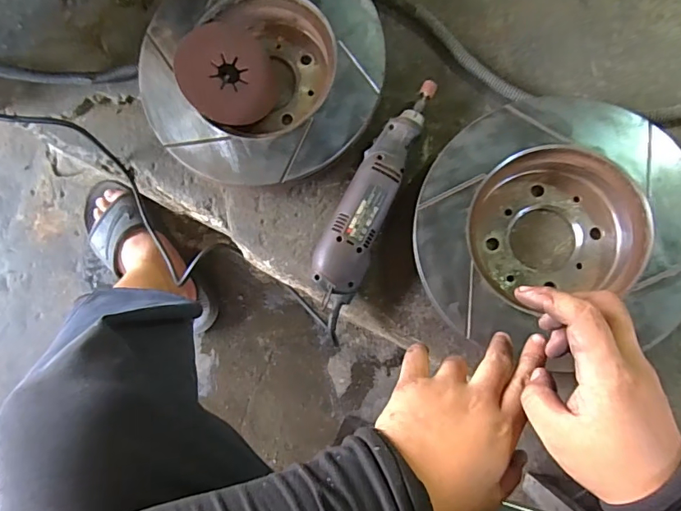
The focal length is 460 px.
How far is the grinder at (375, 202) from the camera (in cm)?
47.6
